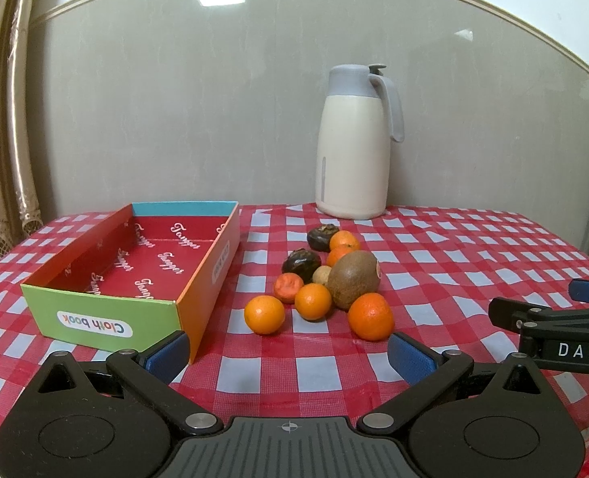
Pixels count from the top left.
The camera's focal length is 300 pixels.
What is the true 3D distance from pixel (x=110, y=105) to pixel (x=195, y=106)? Use a full sentence.

A straight line from pixel (x=110, y=105) to pixel (x=195, y=106) would be 201 mm long.

Find the distance between pixel (x=280, y=361) and the camera. Use a full sentence.

The camera sees pixel (x=280, y=361) at a depth of 212 mm.

How far is it from pixel (x=474, y=383) over to pixel (x=175, y=108)? Use a full sentence.

Pixel (x=474, y=383) and pixel (x=175, y=108) are 638 mm apart.

